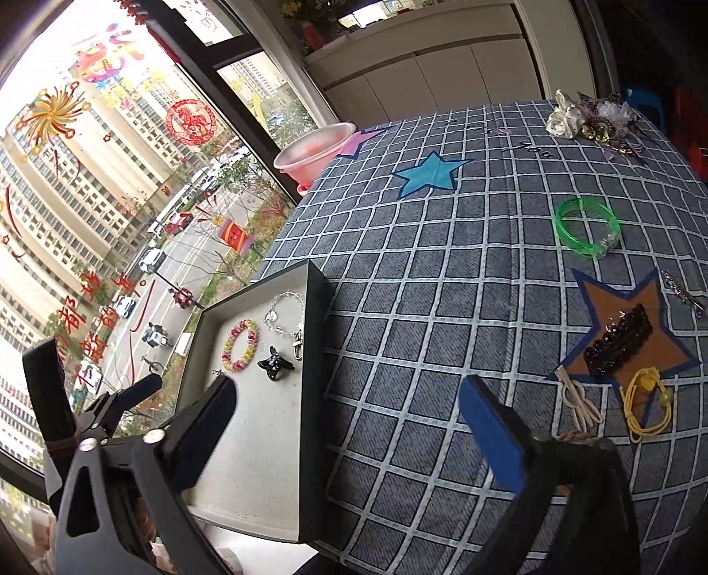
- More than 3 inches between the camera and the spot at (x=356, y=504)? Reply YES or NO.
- YES
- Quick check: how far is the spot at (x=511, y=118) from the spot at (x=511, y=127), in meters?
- 0.041 meters
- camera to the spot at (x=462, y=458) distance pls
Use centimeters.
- 15.3 centimeters
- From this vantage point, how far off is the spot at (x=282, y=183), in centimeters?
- 126.1 centimeters
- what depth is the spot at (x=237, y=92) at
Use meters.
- 0.936 meters
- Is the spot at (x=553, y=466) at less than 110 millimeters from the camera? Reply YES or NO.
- YES
